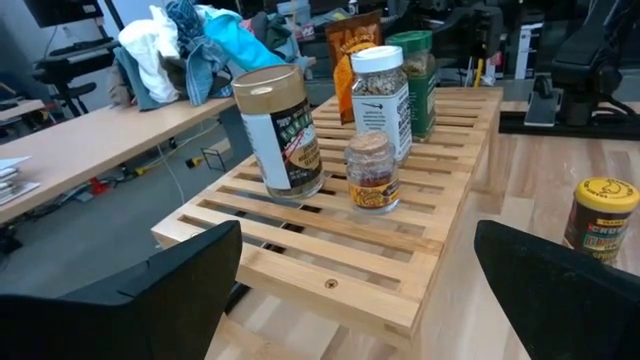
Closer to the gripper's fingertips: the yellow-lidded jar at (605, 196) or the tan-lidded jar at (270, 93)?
tan-lidded jar

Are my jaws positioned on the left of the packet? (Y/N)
Y

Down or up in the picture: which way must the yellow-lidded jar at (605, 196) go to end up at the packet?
up

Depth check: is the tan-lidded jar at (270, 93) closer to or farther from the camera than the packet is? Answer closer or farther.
closer

